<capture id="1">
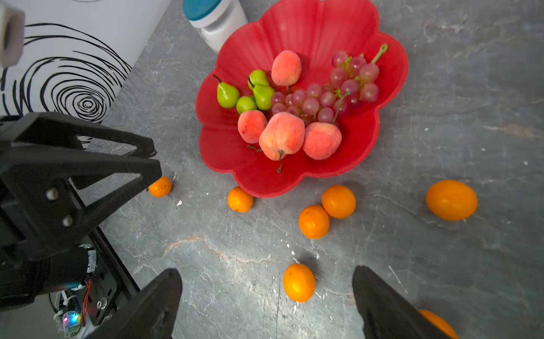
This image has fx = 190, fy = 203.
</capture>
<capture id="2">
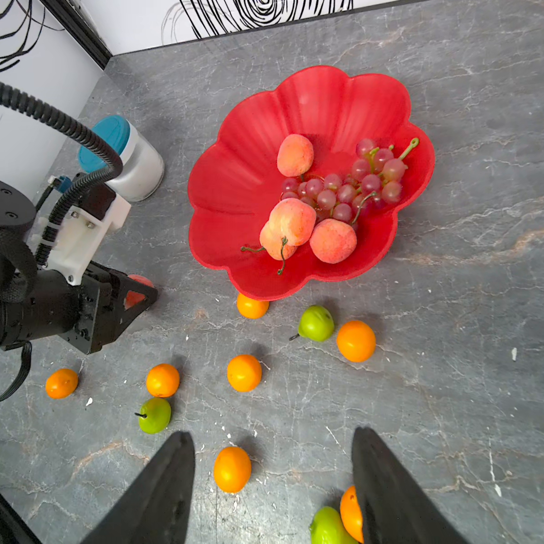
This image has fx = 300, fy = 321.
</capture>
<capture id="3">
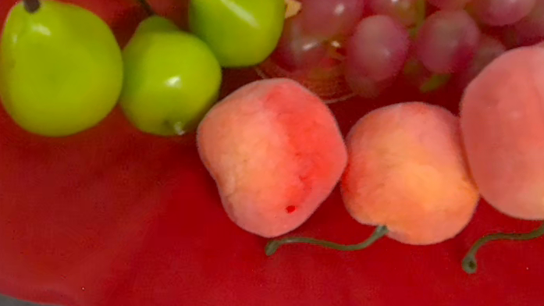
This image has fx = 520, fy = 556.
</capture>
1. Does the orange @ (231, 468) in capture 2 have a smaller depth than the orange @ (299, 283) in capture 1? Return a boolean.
False
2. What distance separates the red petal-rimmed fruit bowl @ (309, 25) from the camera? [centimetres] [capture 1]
~25.8 cm.
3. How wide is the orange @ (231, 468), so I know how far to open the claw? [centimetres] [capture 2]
~3.1 cm.
